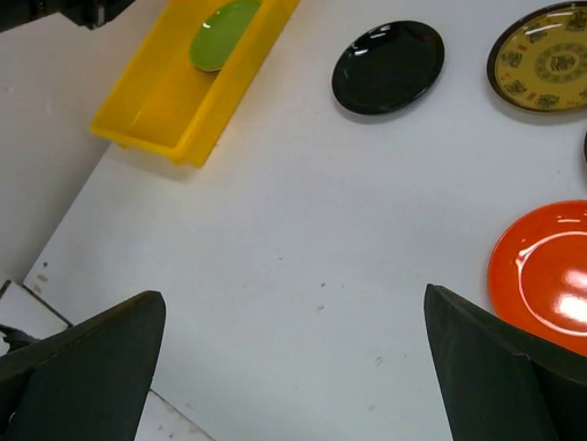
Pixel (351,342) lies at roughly 466 mm from the camera.
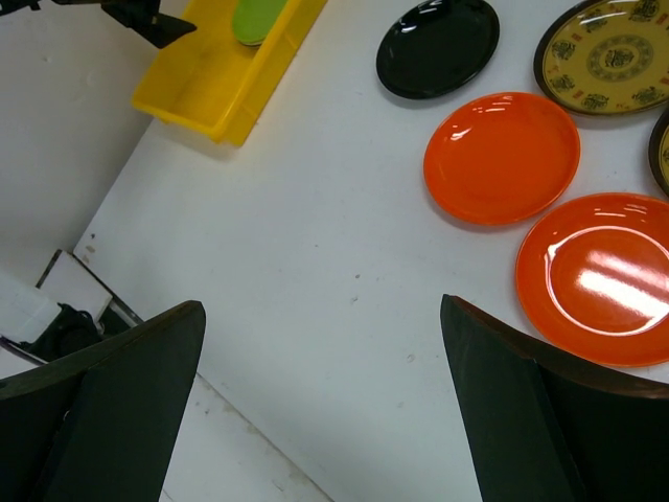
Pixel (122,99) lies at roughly 730 mm from the camera.
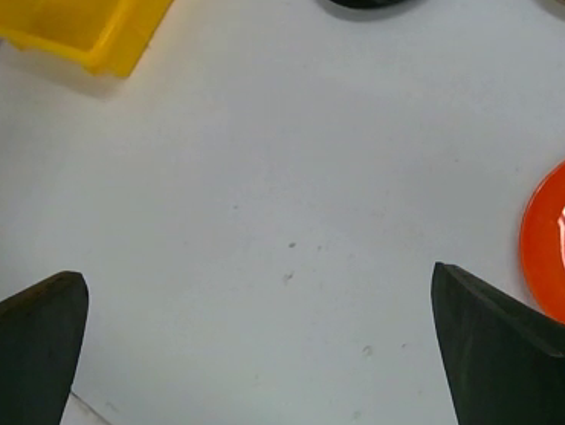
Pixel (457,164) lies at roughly 463 mm from the camera.
